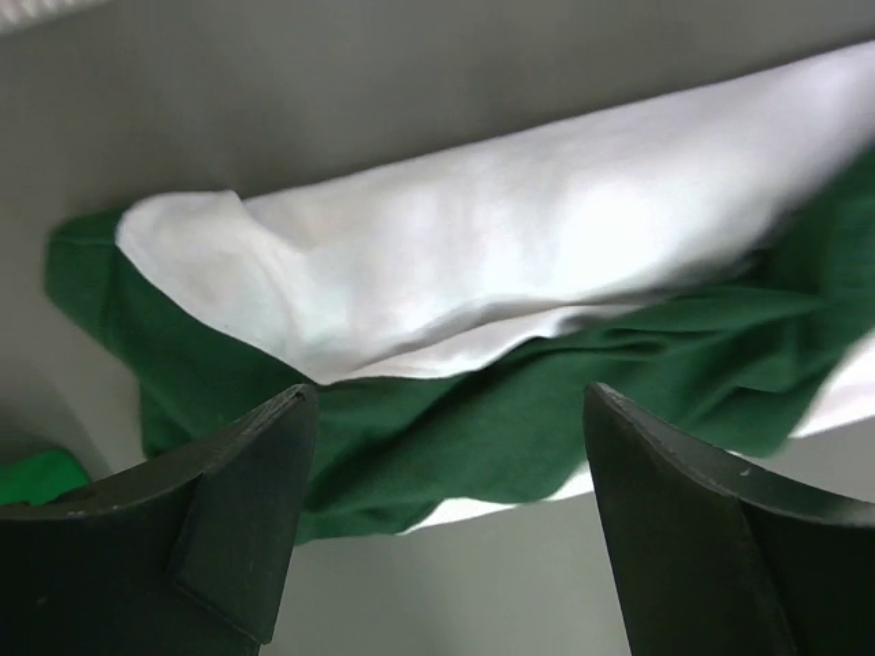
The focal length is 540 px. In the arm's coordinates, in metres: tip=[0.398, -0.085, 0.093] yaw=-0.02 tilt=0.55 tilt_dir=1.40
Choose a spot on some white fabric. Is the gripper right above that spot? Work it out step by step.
White fabric: at (414, 269)
Going straight down, the gripper lands at: (438, 348)
Offset right in the image ≈ -0.008 m
Offset up in the image ≈ 0.027 m
Image right, in the arm's axes = (cos(yaw), sin(yaw)) = (cos(-0.02), sin(-0.02)) = (1.000, -0.020)
Image up, in the arm's axes = (-sin(yaw), cos(yaw)) = (0.020, 1.000)
Move = offset right × image right + offset up × image up = -0.008 × (1.000, -0.020) + 0.027 × (0.020, 1.000) = (-0.007, 0.027) m
Target = tip + move = (0.398, -0.085) + (-0.007, 0.027) = (0.391, -0.058) m
Length of the move = √((-0.007)² + 0.027²) = 0.028 m
Lined up (within 0.02 m)? 0.028 ≥ 0.02, so no
